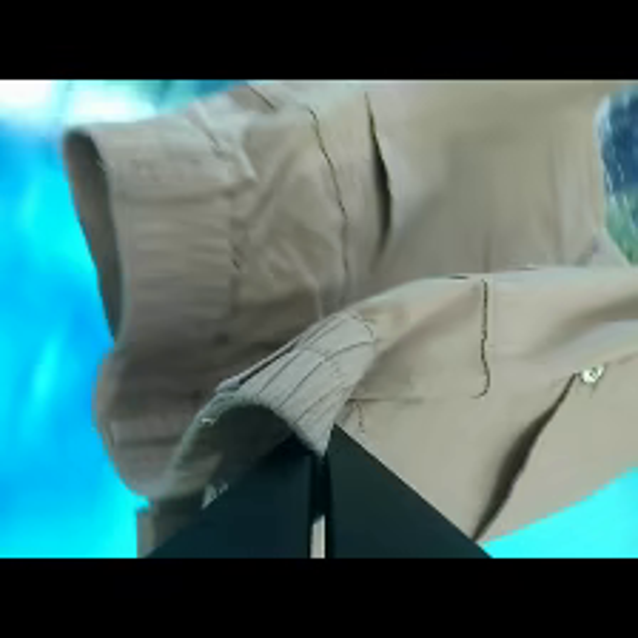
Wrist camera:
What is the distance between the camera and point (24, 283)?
about 22.3 centimeters
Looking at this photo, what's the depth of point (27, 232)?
about 22.4 centimeters
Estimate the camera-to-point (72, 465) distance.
about 23.5 centimeters
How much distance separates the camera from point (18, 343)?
about 22.3 centimeters
